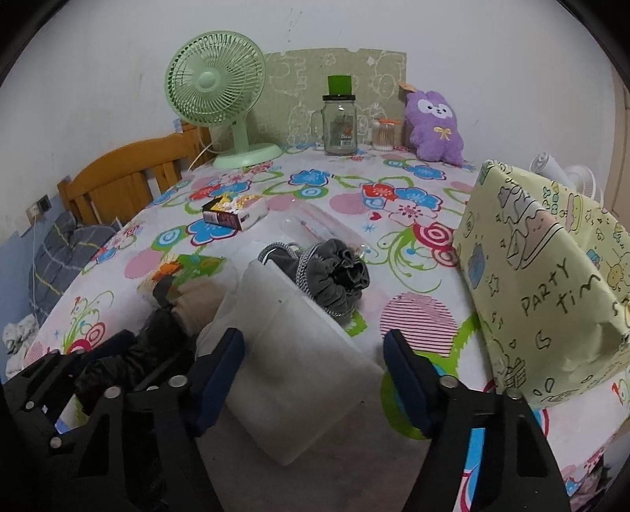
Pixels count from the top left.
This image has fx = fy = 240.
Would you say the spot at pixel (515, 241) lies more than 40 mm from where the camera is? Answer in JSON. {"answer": true}
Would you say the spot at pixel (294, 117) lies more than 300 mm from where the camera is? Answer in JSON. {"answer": true}
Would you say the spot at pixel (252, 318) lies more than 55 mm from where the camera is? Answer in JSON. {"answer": true}
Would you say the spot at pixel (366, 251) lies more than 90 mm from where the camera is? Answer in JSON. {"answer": true}
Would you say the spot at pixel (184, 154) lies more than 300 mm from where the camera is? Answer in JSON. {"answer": true}
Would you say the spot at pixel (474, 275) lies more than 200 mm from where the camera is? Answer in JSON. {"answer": false}
